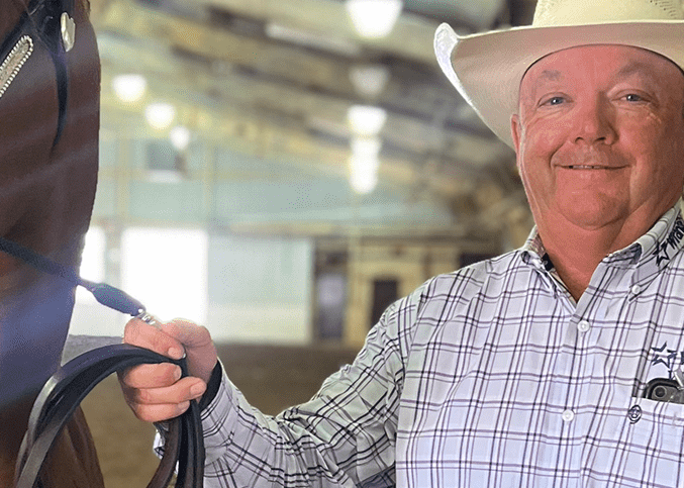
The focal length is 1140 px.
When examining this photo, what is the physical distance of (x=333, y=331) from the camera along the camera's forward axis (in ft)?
83.3

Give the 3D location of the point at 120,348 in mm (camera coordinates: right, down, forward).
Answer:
(-290, 137, 1487)

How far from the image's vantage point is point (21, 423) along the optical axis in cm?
155

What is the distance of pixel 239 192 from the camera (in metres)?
25.3

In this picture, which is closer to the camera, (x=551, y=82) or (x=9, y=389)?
(x=9, y=389)

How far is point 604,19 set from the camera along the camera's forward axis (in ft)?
5.96

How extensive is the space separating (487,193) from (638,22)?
68.5ft

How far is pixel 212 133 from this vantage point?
24432 millimetres

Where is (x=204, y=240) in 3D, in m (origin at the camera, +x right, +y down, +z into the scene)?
(-3.04, -0.07, 25.13)

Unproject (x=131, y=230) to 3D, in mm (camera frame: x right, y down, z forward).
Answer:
(-4644, -287, 24967)

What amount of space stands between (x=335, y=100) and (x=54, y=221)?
16812 millimetres

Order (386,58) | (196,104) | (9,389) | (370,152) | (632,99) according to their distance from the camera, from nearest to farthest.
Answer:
1. (9,389)
2. (632,99)
3. (386,58)
4. (370,152)
5. (196,104)

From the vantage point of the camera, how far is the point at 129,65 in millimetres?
17328

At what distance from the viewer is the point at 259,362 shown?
1659cm

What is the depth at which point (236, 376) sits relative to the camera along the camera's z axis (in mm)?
14088

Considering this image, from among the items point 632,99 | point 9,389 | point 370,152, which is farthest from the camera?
point 370,152

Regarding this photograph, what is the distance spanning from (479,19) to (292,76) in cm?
465

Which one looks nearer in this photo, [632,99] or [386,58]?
[632,99]

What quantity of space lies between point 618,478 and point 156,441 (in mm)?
664

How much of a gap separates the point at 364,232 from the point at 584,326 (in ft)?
76.2

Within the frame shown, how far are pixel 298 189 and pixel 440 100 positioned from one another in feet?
29.4

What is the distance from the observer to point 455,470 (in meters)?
1.80
